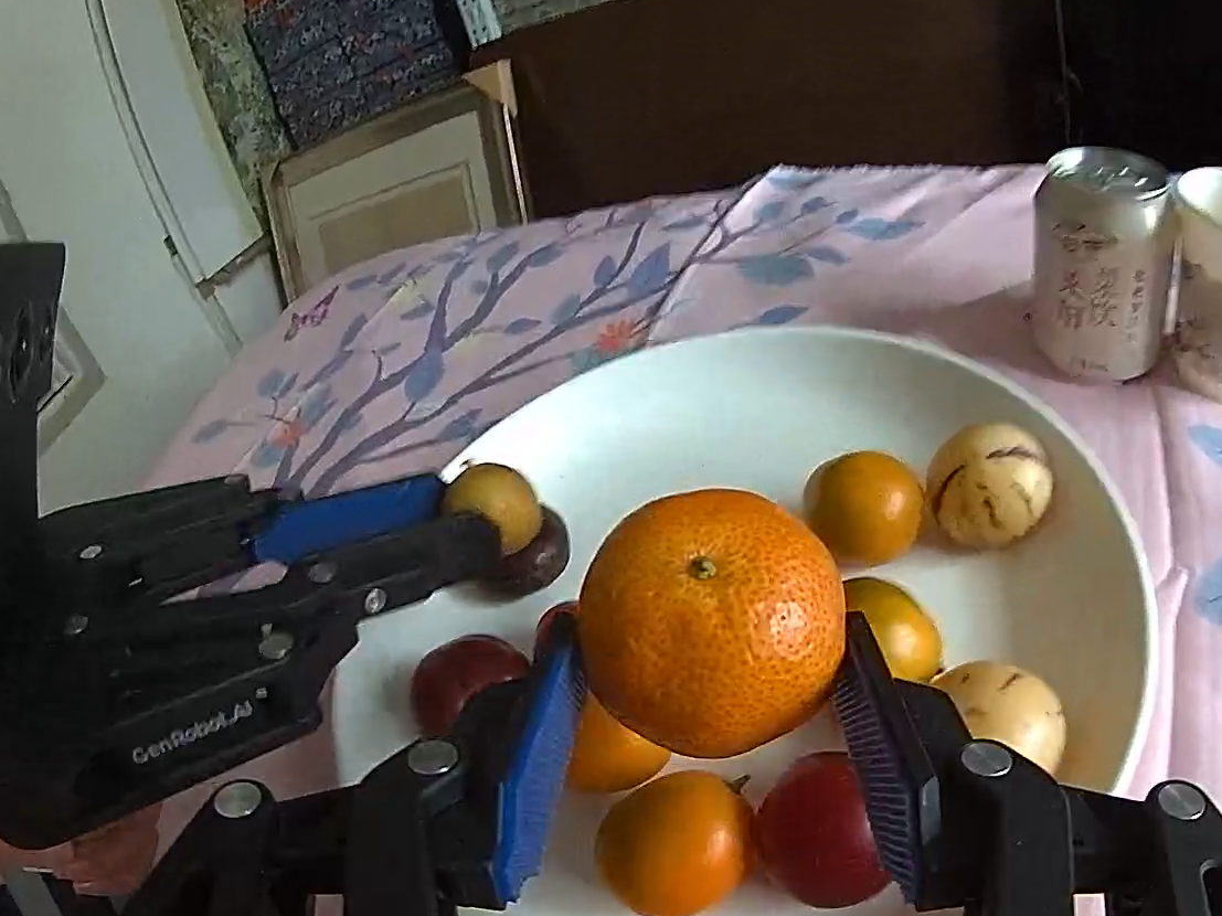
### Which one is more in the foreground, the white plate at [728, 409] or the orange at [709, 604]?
orange

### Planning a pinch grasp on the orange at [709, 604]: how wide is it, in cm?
4.1

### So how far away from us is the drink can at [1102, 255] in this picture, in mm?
227

